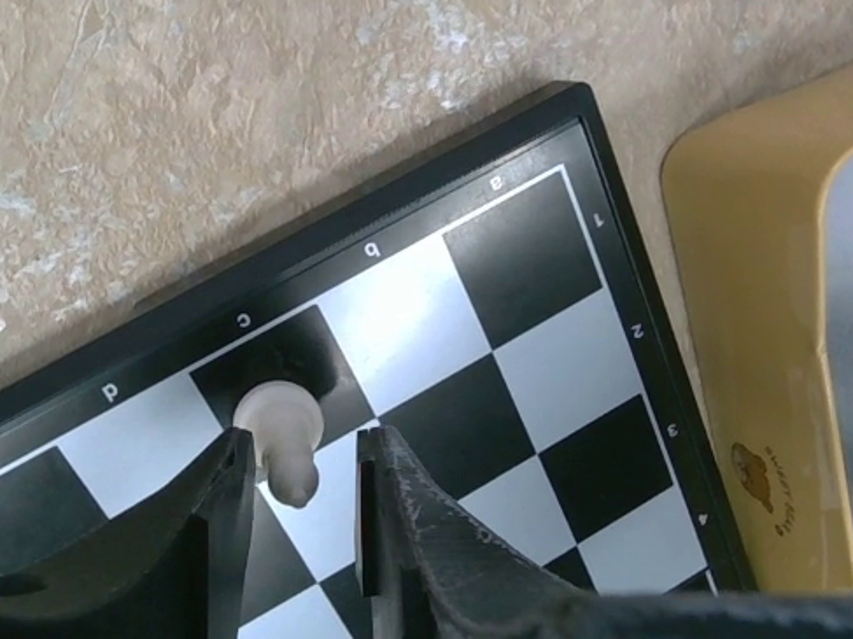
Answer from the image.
Operator: Sideways move to line up with the board @ <512, 249>, please. Roughly is fine. Answer in a sentence.
Robot: My estimate is 4 centimetres right.
Operator: Figure out the distance from the fingertips to the white pawn @ <281, 424>. Roughly is fine. Tell me briefly.
Robot: Roughly 1 centimetre.
Operator: What's the range from the camera to the board @ <512, 249>? Roughly is fine. Tell me briefly.
Robot: Depth: 17 centimetres.
